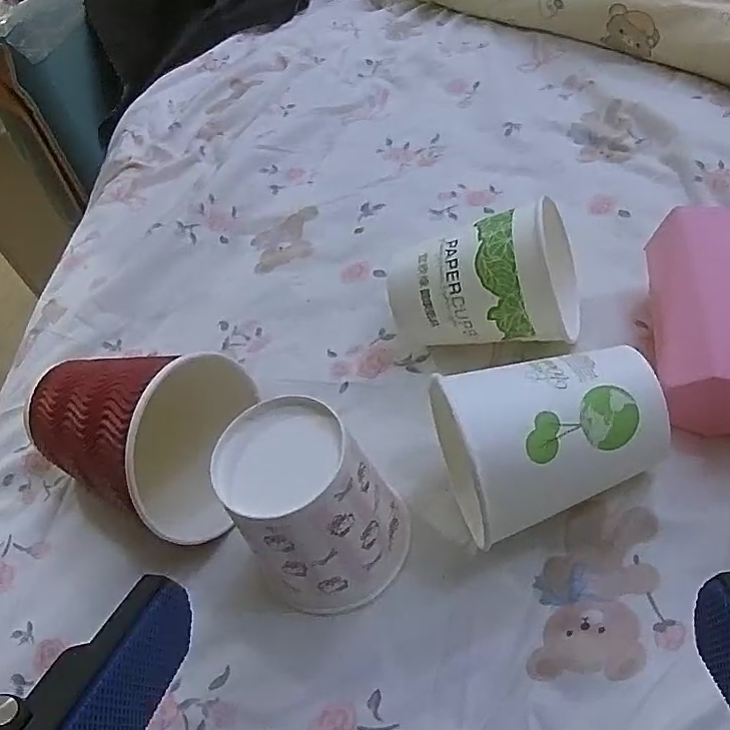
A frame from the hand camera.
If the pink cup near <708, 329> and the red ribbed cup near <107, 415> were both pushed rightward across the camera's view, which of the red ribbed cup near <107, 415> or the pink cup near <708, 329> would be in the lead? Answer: The pink cup.
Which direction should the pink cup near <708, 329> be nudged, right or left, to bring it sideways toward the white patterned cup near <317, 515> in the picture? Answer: Left.
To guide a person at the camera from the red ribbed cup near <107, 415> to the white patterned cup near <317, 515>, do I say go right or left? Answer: Right.
